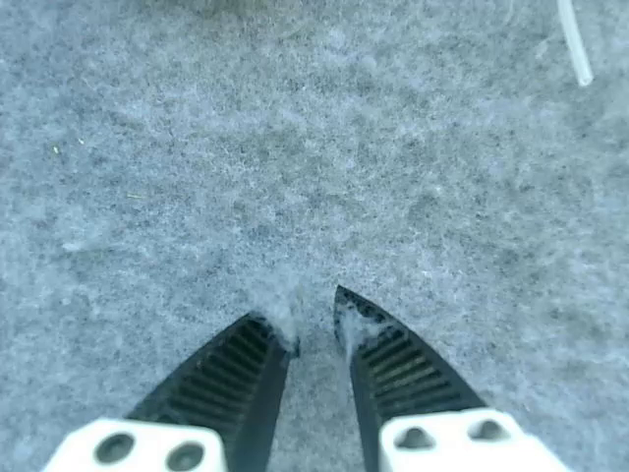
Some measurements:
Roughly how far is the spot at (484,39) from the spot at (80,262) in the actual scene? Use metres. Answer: 0.142 meters
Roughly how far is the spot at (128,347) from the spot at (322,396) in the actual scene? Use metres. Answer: 0.062 meters
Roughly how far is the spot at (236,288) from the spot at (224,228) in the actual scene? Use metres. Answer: 0.019 meters
